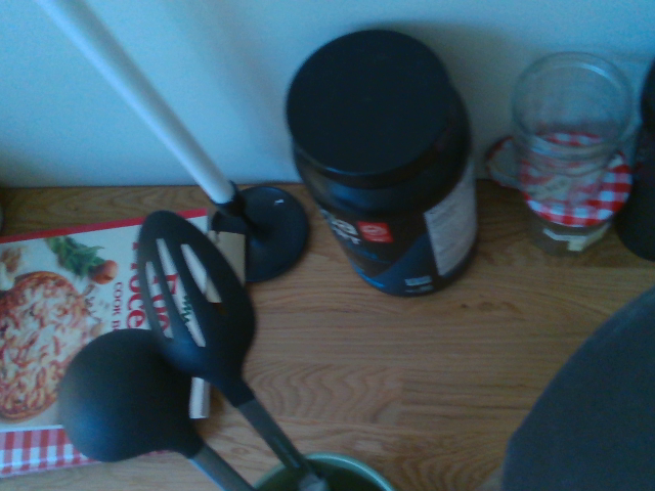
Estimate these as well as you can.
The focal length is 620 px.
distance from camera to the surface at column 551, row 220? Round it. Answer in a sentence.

The depth is 49 cm.

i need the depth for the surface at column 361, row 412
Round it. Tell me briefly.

Roughly 54 cm.

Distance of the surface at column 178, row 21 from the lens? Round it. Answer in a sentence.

It's roughly 44 cm from the lens.

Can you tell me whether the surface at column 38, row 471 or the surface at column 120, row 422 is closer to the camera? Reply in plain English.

The surface at column 120, row 422, by the look of it.

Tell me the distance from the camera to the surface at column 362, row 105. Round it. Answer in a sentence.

That's 38 cm.

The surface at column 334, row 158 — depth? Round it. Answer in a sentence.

The camera is 37 cm from the surface at column 334, row 158.

